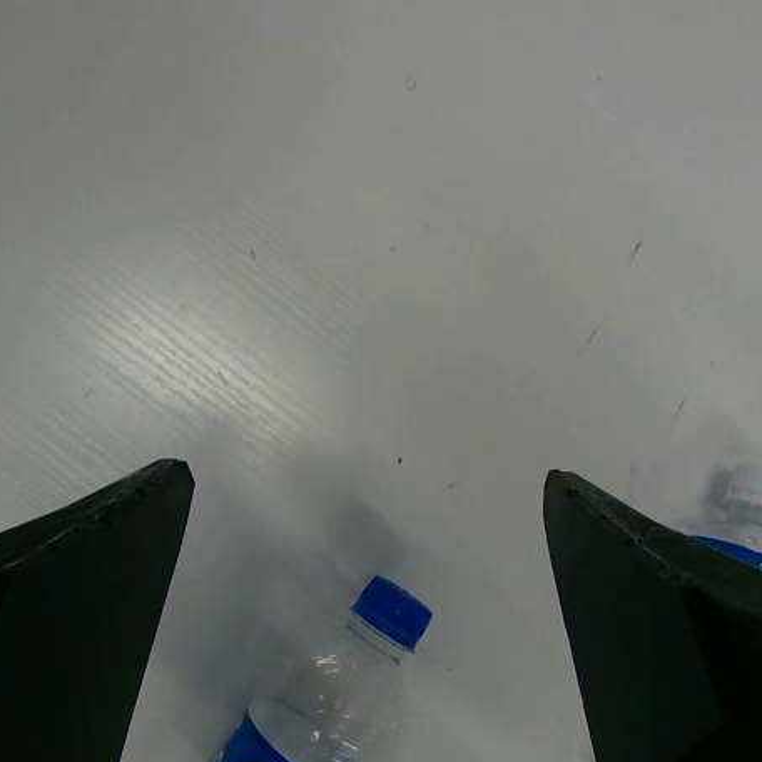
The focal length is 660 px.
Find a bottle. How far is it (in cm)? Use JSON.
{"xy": [320, 731], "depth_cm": 25.2}
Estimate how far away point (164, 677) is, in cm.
27.3
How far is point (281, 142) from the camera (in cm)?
29.5
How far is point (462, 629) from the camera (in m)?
0.31
